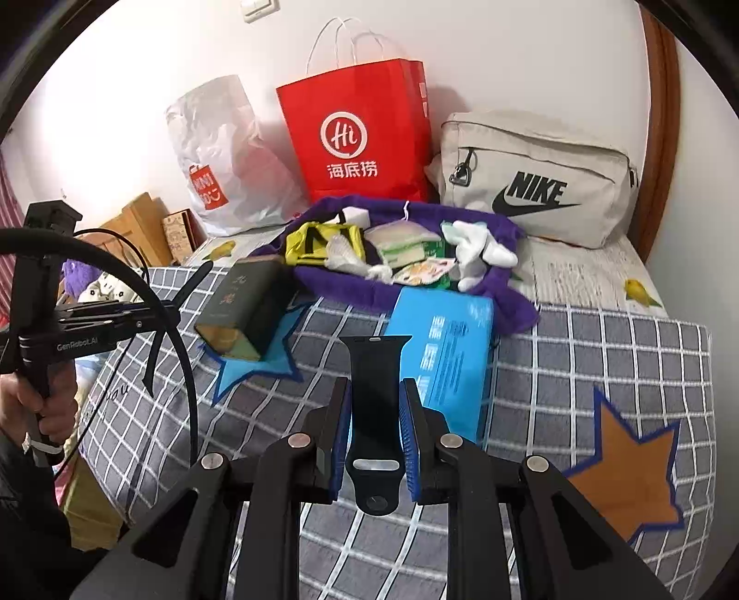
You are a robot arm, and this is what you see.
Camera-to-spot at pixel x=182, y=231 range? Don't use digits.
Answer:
thirty-one inches
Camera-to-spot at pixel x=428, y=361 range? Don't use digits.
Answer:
eight inches
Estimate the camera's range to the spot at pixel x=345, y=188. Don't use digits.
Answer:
nineteen inches
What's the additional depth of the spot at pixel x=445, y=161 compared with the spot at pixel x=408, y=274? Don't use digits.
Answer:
three inches
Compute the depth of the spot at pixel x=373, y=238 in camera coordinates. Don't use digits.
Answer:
fifteen inches
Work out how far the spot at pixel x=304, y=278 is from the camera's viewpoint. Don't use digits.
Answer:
fourteen inches
